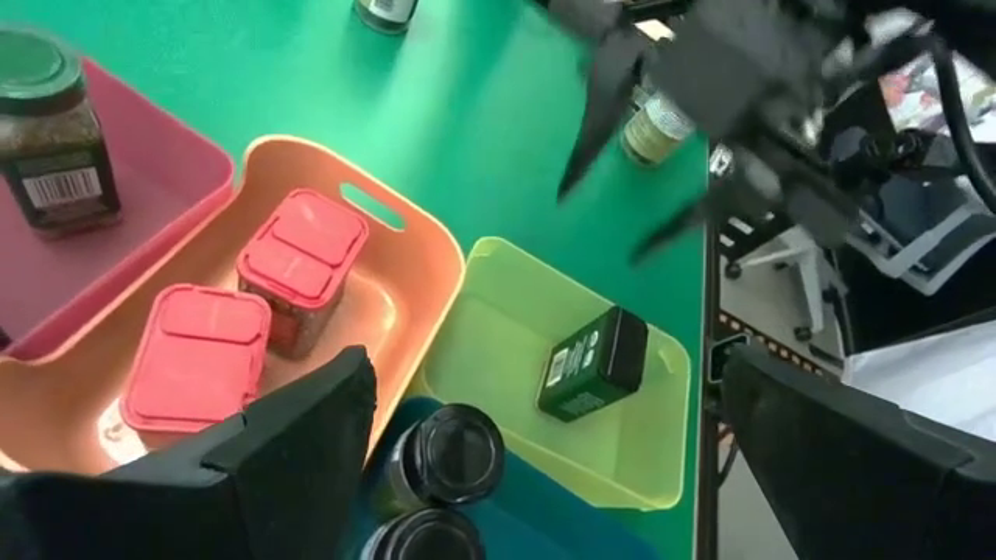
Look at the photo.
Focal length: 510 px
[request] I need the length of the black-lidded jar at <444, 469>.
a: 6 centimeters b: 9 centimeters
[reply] a
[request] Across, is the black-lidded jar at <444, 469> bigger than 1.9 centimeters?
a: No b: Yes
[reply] b
